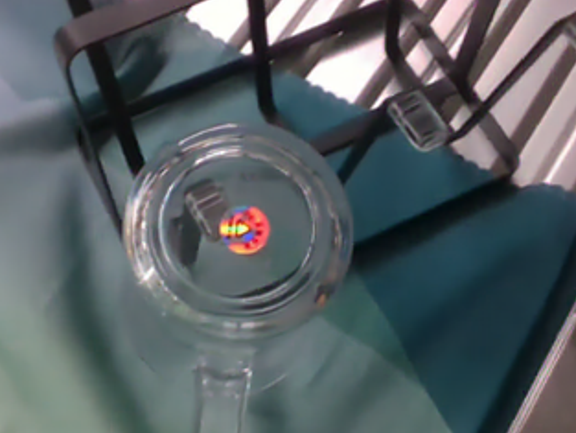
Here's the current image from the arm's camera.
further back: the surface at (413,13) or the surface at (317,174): the surface at (413,13)
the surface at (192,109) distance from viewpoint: 44 cm
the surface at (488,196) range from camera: 43 cm
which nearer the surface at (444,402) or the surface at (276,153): the surface at (276,153)
